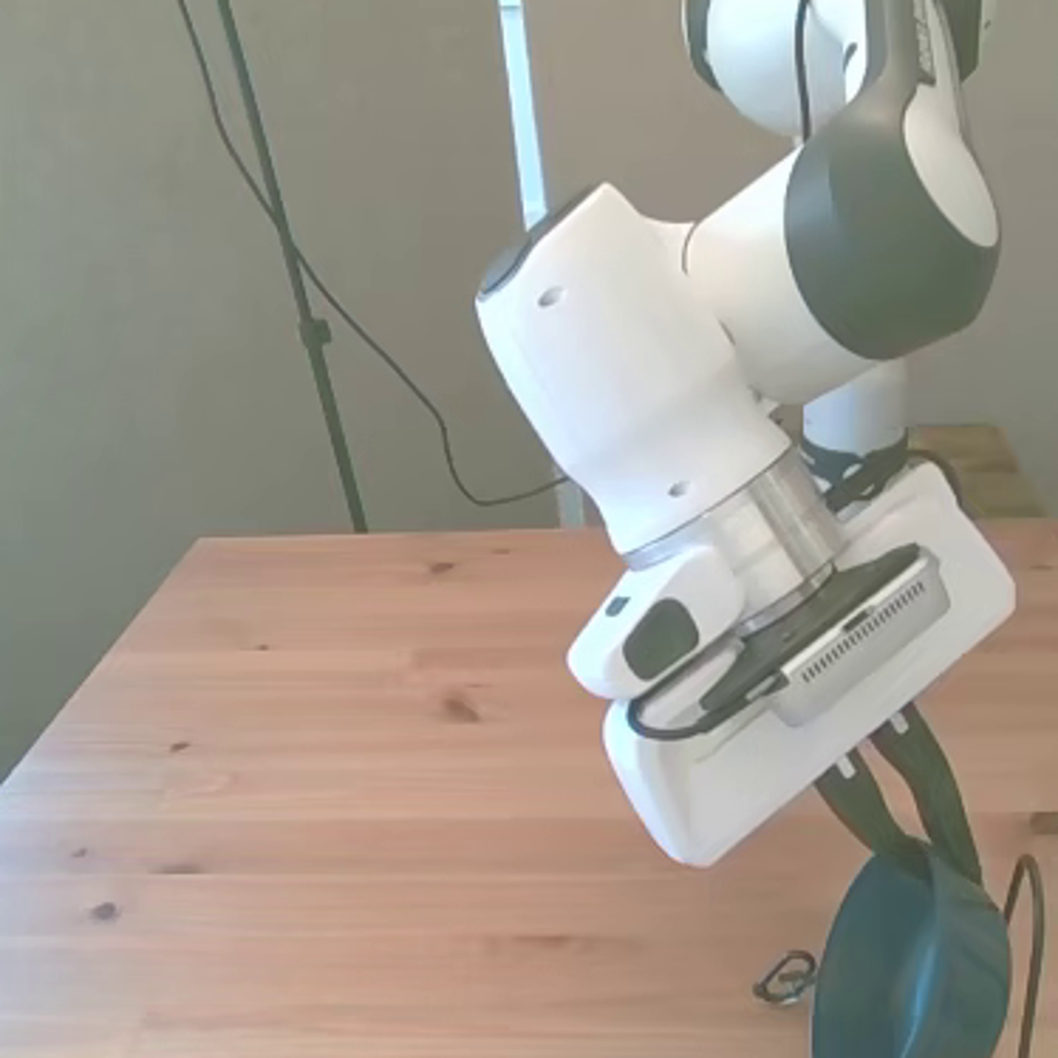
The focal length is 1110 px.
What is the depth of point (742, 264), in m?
0.46
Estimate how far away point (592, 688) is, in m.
0.45
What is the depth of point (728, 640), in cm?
45.6
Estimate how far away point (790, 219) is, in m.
0.44
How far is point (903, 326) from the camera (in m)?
0.44
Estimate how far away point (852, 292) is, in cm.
43.0
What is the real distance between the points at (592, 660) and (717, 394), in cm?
11.7
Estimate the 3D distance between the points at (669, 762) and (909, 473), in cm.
17.2
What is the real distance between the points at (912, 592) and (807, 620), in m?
0.06
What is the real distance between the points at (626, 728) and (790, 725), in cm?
7.4
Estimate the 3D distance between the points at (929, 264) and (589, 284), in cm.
12.9
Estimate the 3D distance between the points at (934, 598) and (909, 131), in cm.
19.2
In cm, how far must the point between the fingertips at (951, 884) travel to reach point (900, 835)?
4.4
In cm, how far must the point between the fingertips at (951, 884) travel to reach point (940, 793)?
4.8
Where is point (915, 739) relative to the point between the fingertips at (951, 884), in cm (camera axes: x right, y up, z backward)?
-2.1, 7.0, 2.0
